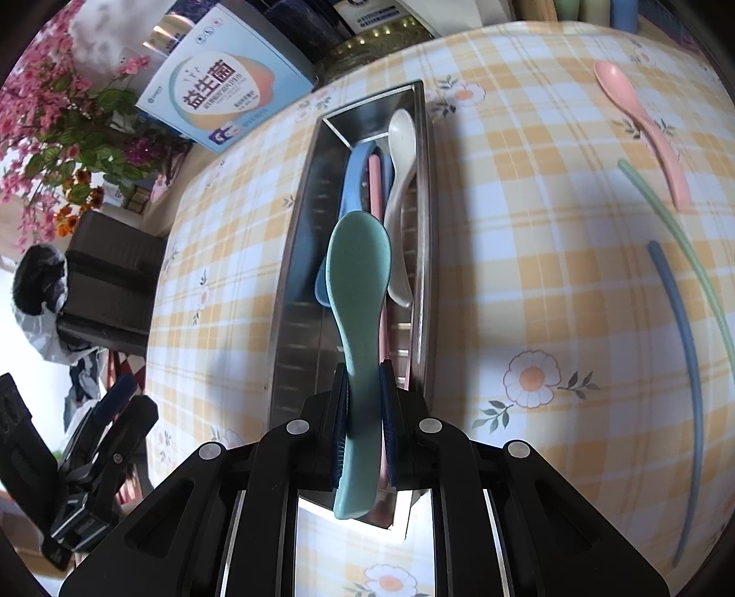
Estimate the camera's range to the checked tablecloth near 528,257. (Unit: m)
0.138 m
Could you estimate how far point 327,410 is from the camera? (Unit: m)
0.088 m
What is the true 3D distance from the green spoon near 358,294 to the steel tray near 294,257? (Unit: m)
0.066 m
From where this photo was taken, how far away is the steel tray near 294,257? (Unit: m)
0.175 m
How far apart are the checked tablecloth near 528,257 and point 167,365 in real space, point to point? (Unit: m)
0.420 m
What's the camera depth reading for point 319,267? (Unit: m)
0.193 m
